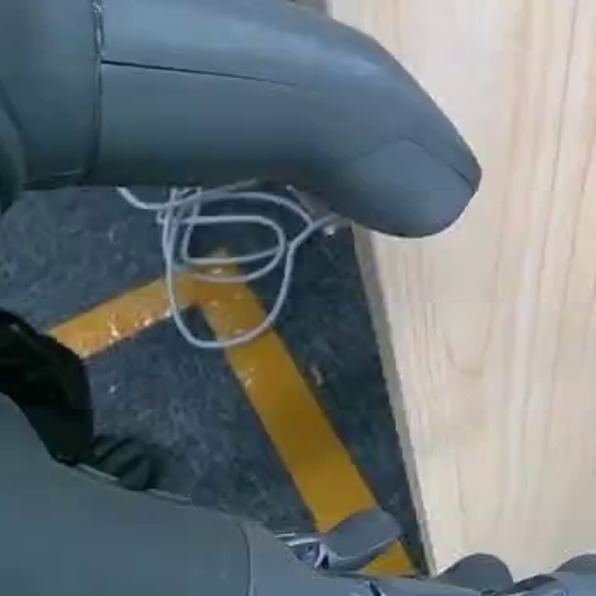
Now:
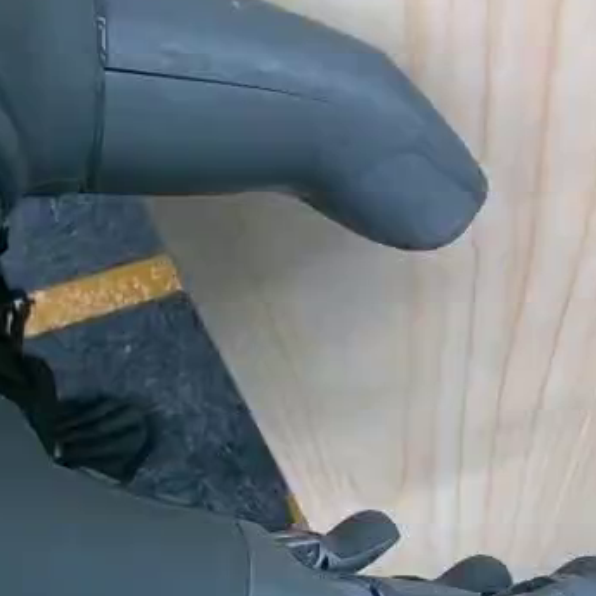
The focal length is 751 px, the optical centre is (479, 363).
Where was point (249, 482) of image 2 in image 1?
[264, 492]
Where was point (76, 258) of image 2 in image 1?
[44, 310]
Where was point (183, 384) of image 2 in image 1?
[177, 413]
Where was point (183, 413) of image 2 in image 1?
[183, 440]
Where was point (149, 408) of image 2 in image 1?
[147, 440]
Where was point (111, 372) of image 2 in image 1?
[101, 413]
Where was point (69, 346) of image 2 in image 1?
hidden
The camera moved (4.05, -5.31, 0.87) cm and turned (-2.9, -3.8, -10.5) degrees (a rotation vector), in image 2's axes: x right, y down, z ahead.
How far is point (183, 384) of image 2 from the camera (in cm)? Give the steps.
In image 1: (177, 413)
Lens distortion: small
Without the rotation = (177, 413) rotated by (2.9, 3.8, 10.5) degrees = (233, 324)
Disparity in y = 324 - 384 = -60 px
Pixels from centre = 324 - 363 = -39 px
Depth = (focal length * move down - pixels from centre * move ahead) / disparity = (751 * (-5.31) - (-39) * 0.87) / (-60) = (-3987.81 - (-33.93)) / (-60) = -3953.88 / (-60) = 65.9 cm
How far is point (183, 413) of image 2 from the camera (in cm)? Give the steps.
In image 1: (183, 440)
Lens distortion: small
Without the rotation = (183, 440) rotated by (2.9, 3.8, 10.5) degrees = (234, 351)
Disparity in y = 351 - 413 = -62 px
Pixels from centre = 351 - 363 = -12 px
Depth = (focal length * move down - pixels from centre * move ahead) / disparity = (751 * (-5.31) - (-12) * 0.87) / (-62) = (-3987.81 - (-10.44)) / (-62) = -3977.37 / (-62) = 64.2 cm
